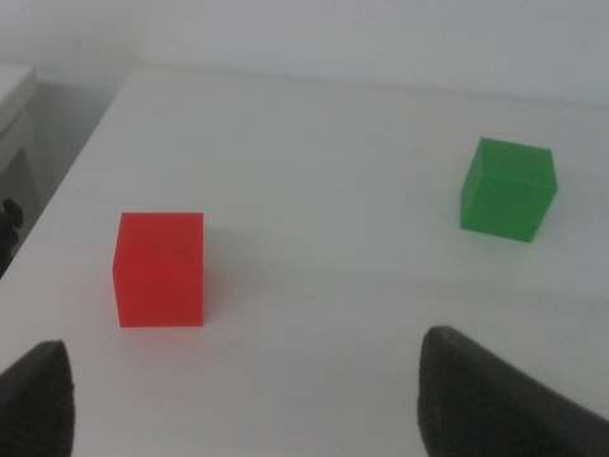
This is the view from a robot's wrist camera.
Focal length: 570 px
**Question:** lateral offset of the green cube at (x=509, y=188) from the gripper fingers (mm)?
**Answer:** Estimate: 188 millimeters to the right.

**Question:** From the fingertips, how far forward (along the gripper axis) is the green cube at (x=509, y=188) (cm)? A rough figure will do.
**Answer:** It's 28 centimeters.

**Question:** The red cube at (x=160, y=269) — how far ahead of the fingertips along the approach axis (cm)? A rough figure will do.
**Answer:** 19 centimeters more.

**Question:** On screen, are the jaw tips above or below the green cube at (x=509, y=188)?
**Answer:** In the picture, the jaw tips are below the green cube at (x=509, y=188).

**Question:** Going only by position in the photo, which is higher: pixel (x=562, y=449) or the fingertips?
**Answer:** The fingertips are higher in the photo.

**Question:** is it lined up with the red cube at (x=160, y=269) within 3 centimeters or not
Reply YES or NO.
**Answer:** NO

